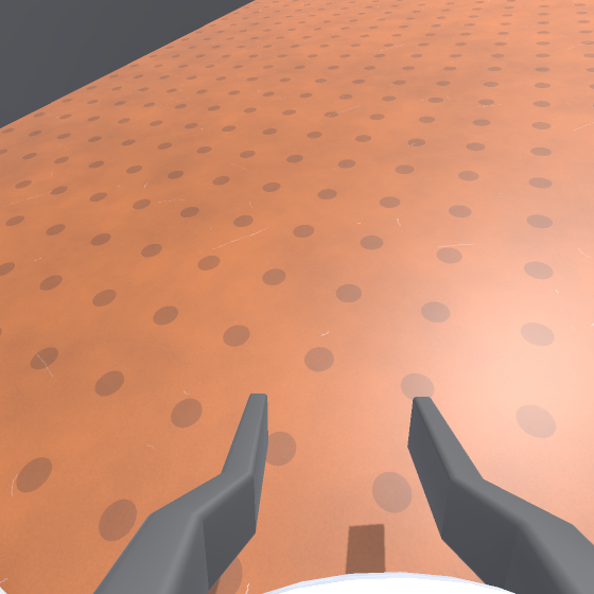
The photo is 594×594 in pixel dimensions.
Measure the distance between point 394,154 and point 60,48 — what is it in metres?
0.635

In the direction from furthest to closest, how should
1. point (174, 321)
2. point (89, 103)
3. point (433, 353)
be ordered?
point (89, 103) > point (174, 321) > point (433, 353)

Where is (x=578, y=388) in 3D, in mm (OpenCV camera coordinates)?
(103, 34, 143)

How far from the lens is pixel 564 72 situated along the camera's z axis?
1.140 feet

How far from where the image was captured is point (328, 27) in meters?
0.555

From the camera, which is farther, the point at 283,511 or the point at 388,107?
the point at 388,107

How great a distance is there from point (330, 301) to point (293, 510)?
0.092 meters

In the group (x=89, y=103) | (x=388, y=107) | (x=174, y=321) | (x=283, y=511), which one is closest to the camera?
(x=283, y=511)

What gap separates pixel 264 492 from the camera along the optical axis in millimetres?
130

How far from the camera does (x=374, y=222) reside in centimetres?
22.6

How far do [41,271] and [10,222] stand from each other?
0.076 meters

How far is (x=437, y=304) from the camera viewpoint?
0.178m

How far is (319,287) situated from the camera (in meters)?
0.194

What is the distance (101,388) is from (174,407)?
3.6 centimetres

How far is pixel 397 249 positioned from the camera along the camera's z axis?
20.7 centimetres

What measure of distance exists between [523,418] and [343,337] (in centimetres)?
7.3

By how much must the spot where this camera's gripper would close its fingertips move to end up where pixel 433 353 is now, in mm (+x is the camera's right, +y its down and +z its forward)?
(44, -12, 51)

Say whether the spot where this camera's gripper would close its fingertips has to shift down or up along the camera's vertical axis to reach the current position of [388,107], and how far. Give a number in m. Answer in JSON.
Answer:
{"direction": "up", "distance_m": 0.198}

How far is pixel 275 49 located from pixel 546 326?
49.5cm

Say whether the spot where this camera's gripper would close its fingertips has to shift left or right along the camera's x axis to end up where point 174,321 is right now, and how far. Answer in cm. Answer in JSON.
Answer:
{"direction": "left", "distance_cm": 7.1}

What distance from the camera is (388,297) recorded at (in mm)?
184

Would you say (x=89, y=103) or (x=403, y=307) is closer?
(x=403, y=307)

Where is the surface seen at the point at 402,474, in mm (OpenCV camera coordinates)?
(35, 59, 129)

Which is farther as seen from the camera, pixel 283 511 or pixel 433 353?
pixel 433 353

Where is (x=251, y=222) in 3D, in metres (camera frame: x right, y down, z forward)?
(-0.028, -0.046, 0.240)

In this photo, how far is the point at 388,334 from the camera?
169 mm

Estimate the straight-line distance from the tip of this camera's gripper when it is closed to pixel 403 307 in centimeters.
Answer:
8.5
